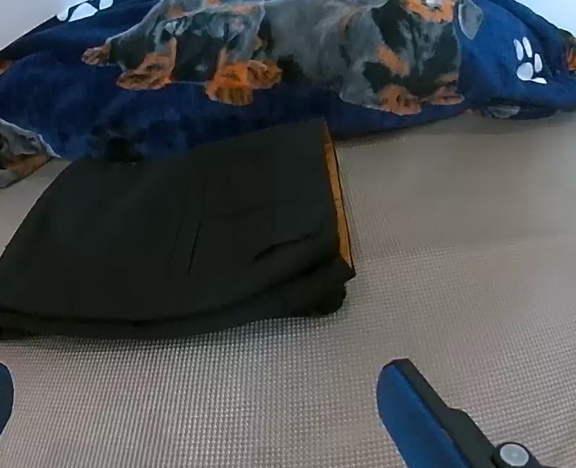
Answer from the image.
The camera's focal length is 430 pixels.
* **pixel (209, 235) → pixel (351, 328) length (centimeters):** 12
* **lens-to-pixel (506, 356) distance (centimeters):** 24
* **depth at pixel (96, 328) (centimeters):** 27
* **depth reading for pixel (351, 328) (centimeters):** 28
* **range offset pixel (74, 89) behind pixel (184, 360) (centimeters):** 15
* **pixel (209, 235) depth (centimeters):** 32
